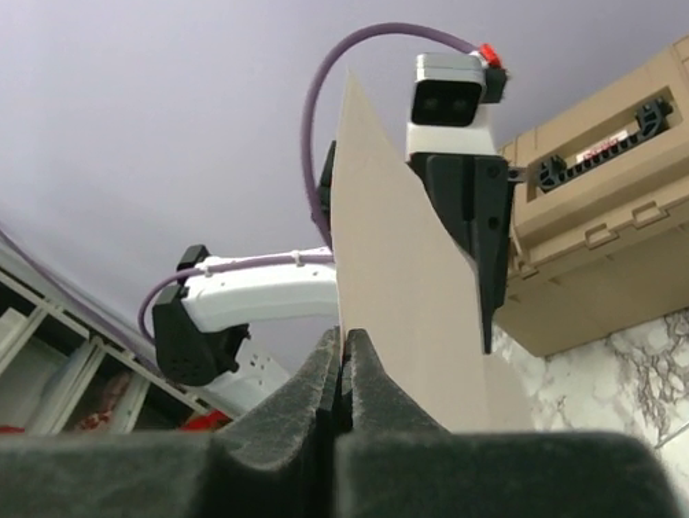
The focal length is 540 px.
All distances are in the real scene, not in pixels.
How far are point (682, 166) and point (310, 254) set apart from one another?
13.88 inches

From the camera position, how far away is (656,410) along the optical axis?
0.559m

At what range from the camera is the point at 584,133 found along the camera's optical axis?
23.89 inches

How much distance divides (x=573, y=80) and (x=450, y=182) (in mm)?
559

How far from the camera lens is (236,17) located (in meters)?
0.730

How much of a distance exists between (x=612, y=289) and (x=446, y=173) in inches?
14.73

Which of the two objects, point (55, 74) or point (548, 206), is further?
point (55, 74)

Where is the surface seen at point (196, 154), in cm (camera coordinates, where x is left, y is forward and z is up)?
(22.1, 81.9, 15.6)

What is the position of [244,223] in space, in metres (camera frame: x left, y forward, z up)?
(0.158, 0.871, 0.057)

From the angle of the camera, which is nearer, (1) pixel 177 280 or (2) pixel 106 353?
(1) pixel 177 280

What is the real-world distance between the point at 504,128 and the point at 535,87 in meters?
0.072

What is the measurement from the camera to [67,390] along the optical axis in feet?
8.915

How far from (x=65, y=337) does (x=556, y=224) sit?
3008 mm

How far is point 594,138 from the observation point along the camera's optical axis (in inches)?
23.72

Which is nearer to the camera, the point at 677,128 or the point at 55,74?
the point at 677,128

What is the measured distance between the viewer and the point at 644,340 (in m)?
0.626

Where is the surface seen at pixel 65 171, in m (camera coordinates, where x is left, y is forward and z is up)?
(0.423, 0.832, 0.133)

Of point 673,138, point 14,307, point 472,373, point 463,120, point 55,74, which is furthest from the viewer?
point 14,307

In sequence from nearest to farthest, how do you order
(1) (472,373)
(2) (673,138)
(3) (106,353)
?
(1) (472,373) < (2) (673,138) < (3) (106,353)

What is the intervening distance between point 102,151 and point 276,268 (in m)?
0.458

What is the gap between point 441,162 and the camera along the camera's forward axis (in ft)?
1.075

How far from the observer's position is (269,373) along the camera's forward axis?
614mm

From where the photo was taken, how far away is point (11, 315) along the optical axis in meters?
2.621
